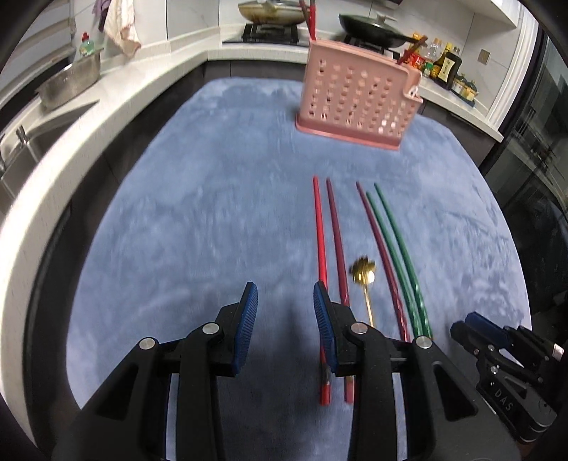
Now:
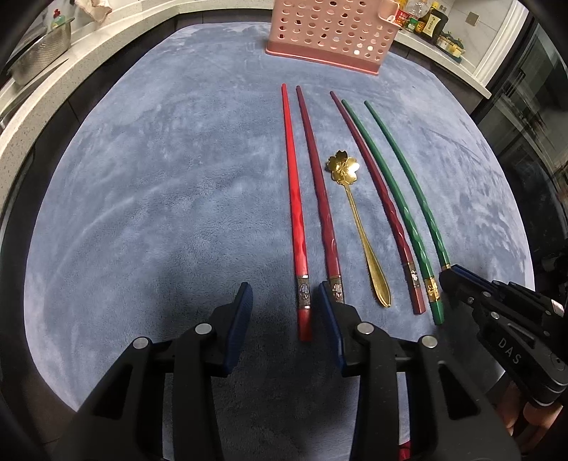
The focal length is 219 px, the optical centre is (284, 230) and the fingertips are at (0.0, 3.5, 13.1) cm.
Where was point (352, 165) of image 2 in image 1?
[371, 268]
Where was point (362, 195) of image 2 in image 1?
[377, 293]
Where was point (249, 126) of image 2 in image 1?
[286, 228]
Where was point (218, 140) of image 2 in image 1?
[260, 241]
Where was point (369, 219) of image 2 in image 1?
[380, 313]
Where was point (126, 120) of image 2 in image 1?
[168, 200]
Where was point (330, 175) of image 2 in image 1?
[352, 277]
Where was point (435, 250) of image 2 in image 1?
[432, 332]
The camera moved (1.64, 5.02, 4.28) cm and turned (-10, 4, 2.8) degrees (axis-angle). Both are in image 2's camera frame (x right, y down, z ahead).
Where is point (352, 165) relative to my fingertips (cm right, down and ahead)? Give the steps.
In image 1: (371, 268)
Lens distortion: too large to triangulate
Depth by eye ≈ 15.8 cm
Right of the camera ≈ 5.3 cm
Down from the camera ≈ -5.0 cm
From the fingertips = (right, down, depth) − fingertips = (5.3, -5.0, 15.8) − (0.0, 3.5, 13.1) = (5.3, -8.5, 2.7) cm
Between the fingers? no
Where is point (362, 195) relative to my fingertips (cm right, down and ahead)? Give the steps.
In image 1: (377, 293)
Lens distortion: too large to triangulate
Depth by eye ≈ 16.2 cm
Right of the camera ≈ 6.1 cm
Down from the camera ≈ -2.7 cm
From the fingertips = (right, down, depth) − fingertips = (6.1, -2.7, 16.2) − (0.0, 3.5, 13.1) = (6.1, -6.2, 3.1) cm
Between the fingers? no
